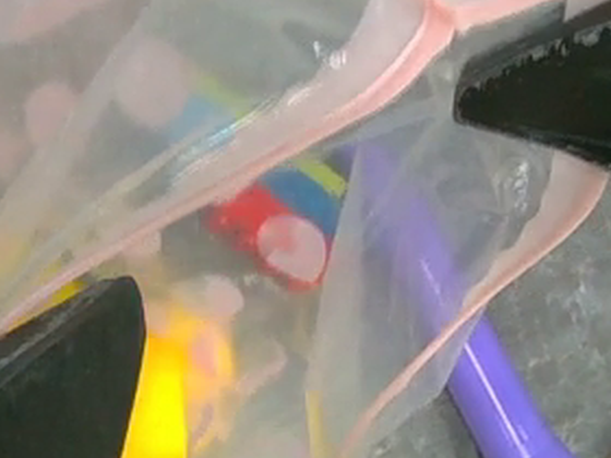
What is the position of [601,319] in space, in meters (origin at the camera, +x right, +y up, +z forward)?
(0.170, -0.052, 0.525)

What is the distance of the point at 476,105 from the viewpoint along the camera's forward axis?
8.71 inches

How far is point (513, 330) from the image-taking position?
505mm

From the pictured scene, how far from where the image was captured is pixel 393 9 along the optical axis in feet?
0.621

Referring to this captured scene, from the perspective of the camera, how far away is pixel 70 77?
450mm

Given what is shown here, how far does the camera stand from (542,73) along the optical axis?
20.7 centimetres

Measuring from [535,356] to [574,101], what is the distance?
322 millimetres

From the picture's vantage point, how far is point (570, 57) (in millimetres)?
201

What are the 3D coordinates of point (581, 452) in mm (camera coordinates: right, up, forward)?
(152, -122, 506)

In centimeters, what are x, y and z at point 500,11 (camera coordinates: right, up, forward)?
(4.2, 4.6, 19.4)

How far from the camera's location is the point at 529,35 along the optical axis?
0.695 feet

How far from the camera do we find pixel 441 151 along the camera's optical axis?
25.4cm

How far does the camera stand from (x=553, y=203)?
0.237m
